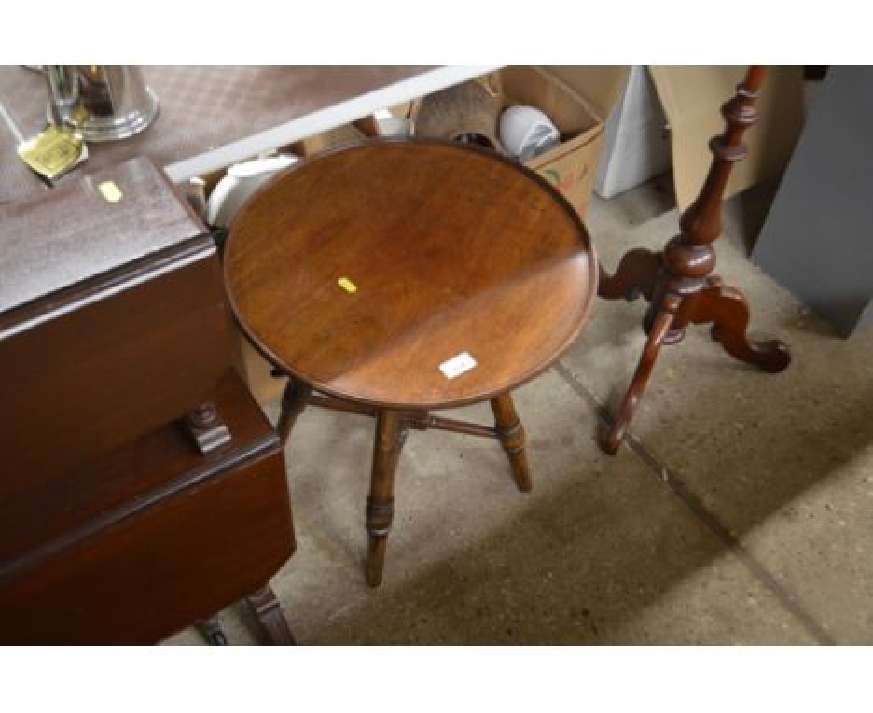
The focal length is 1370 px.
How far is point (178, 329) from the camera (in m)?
1.37
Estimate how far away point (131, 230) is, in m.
1.33
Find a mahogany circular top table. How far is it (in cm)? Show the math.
Location: (411, 290)
Edges: (228, 286), (594, 297)
Size in pixels = √((594 - 228)² + (297 - 286)²) = 366 px
True size ≈ 46.0 cm
Depth = focal length · true size / size in pixels = 1370 · 46.0 / 366 = 172.2 cm
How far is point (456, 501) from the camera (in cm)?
210.8
